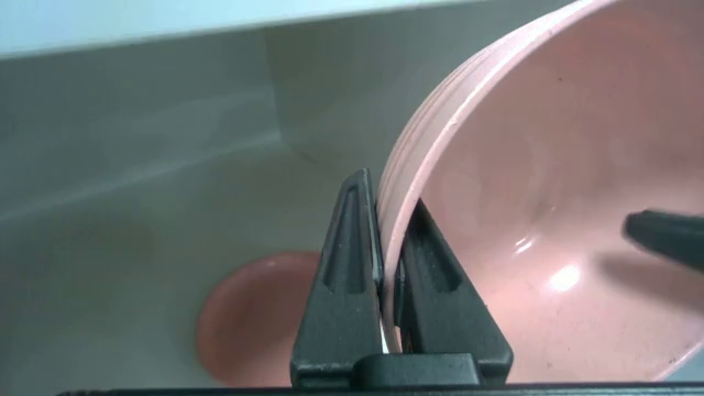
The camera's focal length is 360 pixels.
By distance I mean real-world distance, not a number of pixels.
the spot at (125, 201) to the spot at (652, 120) straight line: 56.9 cm
the spot at (88, 340) to the spot at (488, 205) straight line: 37.1 cm
the spot at (23, 196) to the spot at (570, 114) straight line: 63.8 cm
the spot at (652, 120) camera distance: 13.2 cm
